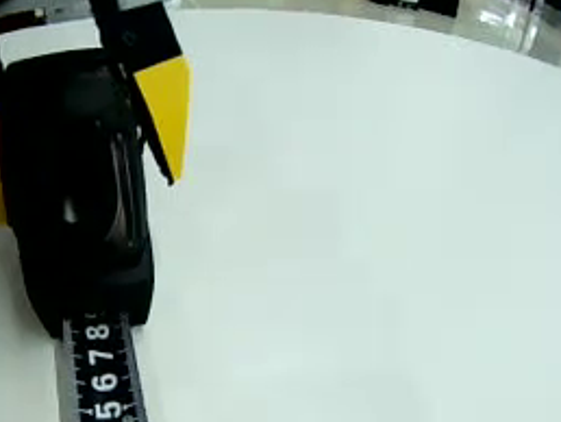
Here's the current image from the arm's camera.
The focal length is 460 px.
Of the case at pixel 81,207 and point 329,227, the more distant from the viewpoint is point 329,227.
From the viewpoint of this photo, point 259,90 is 32.9 cm away.
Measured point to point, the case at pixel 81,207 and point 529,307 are 21.4 cm apart.
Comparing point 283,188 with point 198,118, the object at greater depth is point 198,118.
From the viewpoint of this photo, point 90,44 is 37.7 cm away.
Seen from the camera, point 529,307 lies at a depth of 21.3 cm.
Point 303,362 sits 16.1 cm from the camera.
